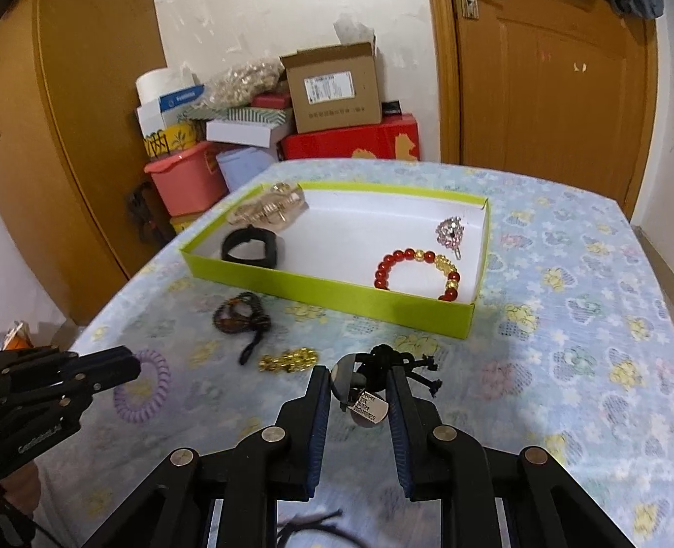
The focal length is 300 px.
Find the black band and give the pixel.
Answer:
[249, 245]

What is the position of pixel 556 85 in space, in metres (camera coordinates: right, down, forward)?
(0.687, -0.637, 0.643)

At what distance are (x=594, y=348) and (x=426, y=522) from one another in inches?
6.44

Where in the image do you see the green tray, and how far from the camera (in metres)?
(328, 292), 0.214 metres

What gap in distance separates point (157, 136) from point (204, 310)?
797 mm

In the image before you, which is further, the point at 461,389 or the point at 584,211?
the point at 584,211

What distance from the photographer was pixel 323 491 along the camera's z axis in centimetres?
12.7

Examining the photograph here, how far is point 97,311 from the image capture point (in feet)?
2.19

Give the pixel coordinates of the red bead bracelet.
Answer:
[419,274]

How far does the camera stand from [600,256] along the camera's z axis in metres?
0.22

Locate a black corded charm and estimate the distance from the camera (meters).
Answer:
[382, 371], 0.122 meters

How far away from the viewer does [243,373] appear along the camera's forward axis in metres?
0.20

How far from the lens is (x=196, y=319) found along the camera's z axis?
0.25 m

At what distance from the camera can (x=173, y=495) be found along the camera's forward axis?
0.05 meters

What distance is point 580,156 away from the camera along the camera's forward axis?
773 millimetres

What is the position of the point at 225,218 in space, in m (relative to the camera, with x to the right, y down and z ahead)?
(-0.131, -0.066, 0.334)

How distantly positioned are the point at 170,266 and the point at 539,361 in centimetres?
38.1

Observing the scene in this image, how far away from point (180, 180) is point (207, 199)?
4.34 inches

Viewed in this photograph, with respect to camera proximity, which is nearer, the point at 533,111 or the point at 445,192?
the point at 445,192

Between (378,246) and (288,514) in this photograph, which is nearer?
(288,514)

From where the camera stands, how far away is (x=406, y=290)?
22.6 cm
